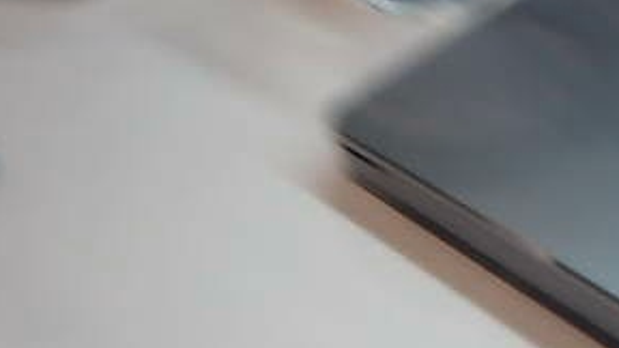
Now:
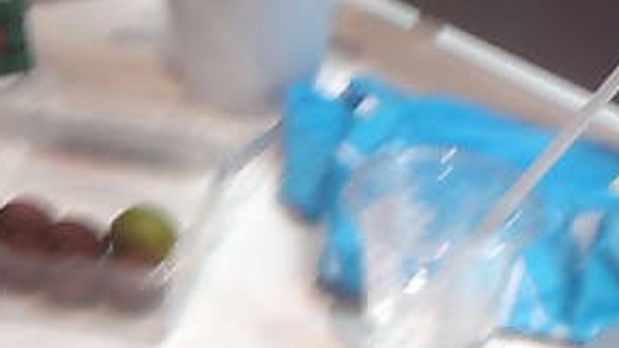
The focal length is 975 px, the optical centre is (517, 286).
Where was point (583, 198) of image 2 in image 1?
out of view
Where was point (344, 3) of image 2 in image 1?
out of view
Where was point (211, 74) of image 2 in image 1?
out of view
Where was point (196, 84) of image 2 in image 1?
out of view
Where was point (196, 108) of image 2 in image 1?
out of view
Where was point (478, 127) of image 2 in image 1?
out of view
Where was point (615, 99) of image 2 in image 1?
out of view
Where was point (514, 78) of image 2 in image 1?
out of view
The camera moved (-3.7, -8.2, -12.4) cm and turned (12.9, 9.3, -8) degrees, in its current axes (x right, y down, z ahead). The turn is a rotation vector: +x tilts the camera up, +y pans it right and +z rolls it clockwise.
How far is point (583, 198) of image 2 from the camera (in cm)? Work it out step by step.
Match in image 1: out of view, so can't triangulate
Depth ≈ 60.1 cm
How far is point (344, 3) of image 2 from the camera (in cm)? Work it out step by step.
Match in image 1: out of view, so can't triangulate
Depth ≈ 90.3 cm
